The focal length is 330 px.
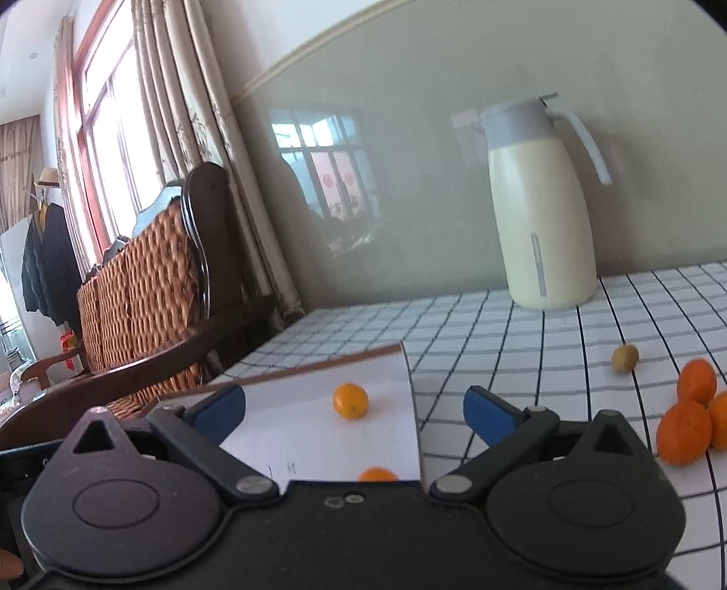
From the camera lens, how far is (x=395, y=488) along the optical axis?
57mm

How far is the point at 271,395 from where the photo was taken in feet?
1.202

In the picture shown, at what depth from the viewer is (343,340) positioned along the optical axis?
20.61 inches

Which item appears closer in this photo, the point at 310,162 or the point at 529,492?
the point at 529,492

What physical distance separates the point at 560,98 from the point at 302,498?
0.570m

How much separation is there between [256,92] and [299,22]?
194 mm

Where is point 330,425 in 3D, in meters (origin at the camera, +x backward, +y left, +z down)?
(-0.310, 0.025, 0.111)

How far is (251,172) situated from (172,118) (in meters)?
0.312

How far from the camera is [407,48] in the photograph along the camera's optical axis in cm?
45.3

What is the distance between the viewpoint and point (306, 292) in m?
0.778

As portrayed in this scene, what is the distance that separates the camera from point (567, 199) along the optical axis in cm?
33.3

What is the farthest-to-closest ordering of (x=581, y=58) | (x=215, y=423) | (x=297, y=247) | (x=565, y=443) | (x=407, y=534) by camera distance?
1. (x=297, y=247)
2. (x=581, y=58)
3. (x=215, y=423)
4. (x=565, y=443)
5. (x=407, y=534)

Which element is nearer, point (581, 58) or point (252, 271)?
point (581, 58)

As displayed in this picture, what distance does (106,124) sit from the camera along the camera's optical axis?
1.266 metres

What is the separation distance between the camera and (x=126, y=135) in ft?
3.721

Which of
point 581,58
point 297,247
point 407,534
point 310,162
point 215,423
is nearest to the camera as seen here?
point 407,534

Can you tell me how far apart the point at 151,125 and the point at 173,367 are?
703 mm

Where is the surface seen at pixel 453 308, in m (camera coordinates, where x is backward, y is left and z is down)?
(-0.505, -0.147, -0.001)

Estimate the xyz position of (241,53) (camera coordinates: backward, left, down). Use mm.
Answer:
(-633, 287, -638)

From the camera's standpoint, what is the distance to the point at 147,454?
7.4 cm

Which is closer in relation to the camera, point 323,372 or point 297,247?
point 323,372

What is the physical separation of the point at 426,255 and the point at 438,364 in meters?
0.278

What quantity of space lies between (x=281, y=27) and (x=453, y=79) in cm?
43.6
